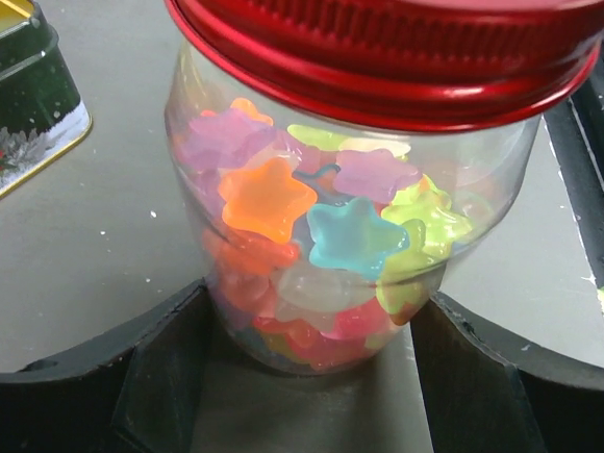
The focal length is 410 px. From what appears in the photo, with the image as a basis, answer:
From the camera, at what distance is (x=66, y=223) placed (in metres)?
0.16

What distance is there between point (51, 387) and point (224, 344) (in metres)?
0.09

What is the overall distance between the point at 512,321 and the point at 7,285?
0.637ft

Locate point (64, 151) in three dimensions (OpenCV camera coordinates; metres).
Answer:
(-0.106, -0.033, 0.181)

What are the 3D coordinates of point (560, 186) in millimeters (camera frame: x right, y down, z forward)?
(132, -20, 204)

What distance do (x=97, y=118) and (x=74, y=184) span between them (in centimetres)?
4.0

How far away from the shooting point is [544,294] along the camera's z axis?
0.17m

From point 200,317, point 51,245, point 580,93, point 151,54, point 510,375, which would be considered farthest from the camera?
point 580,93

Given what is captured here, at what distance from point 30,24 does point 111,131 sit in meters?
0.06

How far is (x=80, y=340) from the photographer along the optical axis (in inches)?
5.54

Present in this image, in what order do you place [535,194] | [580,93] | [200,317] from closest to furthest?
[200,317] → [535,194] → [580,93]

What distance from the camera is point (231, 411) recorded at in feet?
0.44

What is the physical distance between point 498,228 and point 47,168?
0.20 m

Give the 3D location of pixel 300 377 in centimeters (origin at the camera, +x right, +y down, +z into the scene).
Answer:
(-0.1, 5.3, 14.2)

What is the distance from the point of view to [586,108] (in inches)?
9.94

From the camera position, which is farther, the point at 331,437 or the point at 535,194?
the point at 535,194

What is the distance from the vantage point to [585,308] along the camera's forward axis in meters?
0.17

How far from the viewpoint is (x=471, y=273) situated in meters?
0.17

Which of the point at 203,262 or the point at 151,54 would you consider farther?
the point at 151,54

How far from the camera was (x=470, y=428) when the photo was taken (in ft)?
0.28

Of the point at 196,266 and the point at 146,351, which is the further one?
the point at 196,266

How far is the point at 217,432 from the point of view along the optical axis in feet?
0.43

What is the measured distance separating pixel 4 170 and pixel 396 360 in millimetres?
170
